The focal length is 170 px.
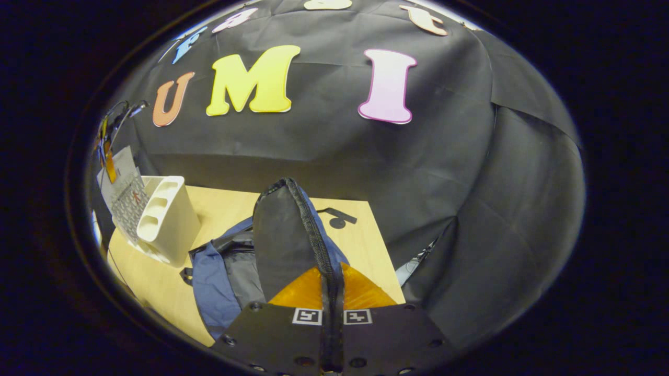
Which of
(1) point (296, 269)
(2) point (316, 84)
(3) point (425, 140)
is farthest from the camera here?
(3) point (425, 140)

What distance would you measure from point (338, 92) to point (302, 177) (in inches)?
14.31

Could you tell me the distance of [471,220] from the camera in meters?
0.533

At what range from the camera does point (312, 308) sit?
7.7cm

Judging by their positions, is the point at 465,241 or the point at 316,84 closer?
the point at 316,84

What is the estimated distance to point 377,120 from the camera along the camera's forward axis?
18.00 inches

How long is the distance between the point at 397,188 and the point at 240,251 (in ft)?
1.895

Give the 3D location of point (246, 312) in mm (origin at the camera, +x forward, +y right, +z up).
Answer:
(60, -42, -61)

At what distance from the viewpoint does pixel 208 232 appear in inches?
18.23

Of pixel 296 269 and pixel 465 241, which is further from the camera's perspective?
pixel 465 241

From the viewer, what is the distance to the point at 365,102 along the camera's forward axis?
0.420 meters

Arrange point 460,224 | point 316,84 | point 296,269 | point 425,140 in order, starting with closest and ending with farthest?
point 296,269
point 316,84
point 425,140
point 460,224

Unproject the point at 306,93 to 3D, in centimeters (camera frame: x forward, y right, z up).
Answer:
(42.3, -7.9, 38.5)

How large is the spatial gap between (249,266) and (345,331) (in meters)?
0.375

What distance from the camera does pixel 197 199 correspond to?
0.600 meters

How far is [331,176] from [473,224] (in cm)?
62.2

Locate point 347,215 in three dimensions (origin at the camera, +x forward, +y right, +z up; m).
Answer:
(0.640, 0.058, -0.046)

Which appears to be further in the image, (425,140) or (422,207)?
(422,207)

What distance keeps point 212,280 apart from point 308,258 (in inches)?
13.25

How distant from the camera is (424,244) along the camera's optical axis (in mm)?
793

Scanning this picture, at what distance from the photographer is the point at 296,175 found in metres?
0.620

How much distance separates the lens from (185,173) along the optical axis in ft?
1.955

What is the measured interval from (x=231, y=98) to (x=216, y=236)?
0.552 metres
